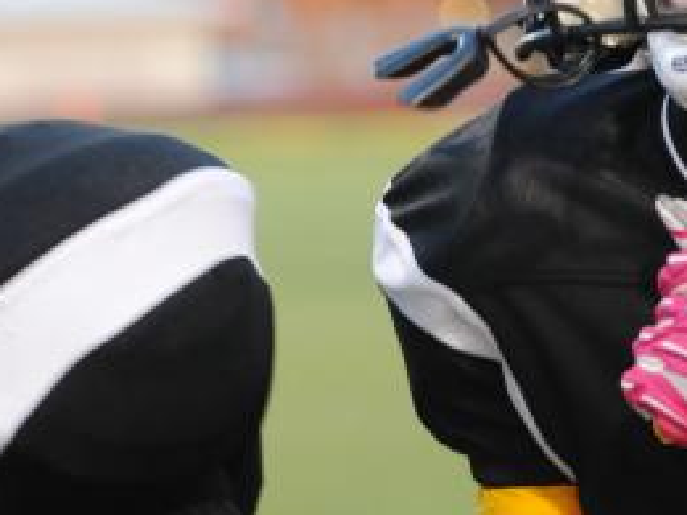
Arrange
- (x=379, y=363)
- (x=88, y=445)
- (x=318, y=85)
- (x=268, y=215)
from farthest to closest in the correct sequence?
(x=318, y=85)
(x=268, y=215)
(x=379, y=363)
(x=88, y=445)

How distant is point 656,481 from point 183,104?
3560cm

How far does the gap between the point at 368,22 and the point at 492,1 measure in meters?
2.18

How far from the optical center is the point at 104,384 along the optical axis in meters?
2.45

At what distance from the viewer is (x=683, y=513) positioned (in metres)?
2.64

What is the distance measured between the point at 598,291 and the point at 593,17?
0.90ft

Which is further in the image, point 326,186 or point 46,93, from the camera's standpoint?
point 46,93

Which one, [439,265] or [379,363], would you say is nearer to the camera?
[439,265]

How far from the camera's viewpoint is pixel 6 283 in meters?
2.50

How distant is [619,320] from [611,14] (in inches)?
12.0

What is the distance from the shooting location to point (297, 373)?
10.7m

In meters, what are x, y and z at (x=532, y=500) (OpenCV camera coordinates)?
(0.19, 0.25, 2.77)

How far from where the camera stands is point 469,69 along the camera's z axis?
278cm

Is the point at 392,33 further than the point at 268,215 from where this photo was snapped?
Yes

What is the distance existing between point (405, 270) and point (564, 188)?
184 mm

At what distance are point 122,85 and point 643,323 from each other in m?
40.0

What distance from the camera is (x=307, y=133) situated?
100 ft

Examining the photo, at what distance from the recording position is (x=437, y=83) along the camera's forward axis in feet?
9.05

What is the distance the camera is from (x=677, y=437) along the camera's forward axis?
2425 mm

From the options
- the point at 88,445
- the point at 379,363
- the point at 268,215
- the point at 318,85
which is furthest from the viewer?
the point at 318,85

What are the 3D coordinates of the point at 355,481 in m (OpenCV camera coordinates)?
(0.04, 0.69, 8.21)

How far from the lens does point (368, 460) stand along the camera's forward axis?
859 centimetres

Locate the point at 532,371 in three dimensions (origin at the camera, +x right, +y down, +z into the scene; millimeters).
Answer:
(191, 115, 2711)
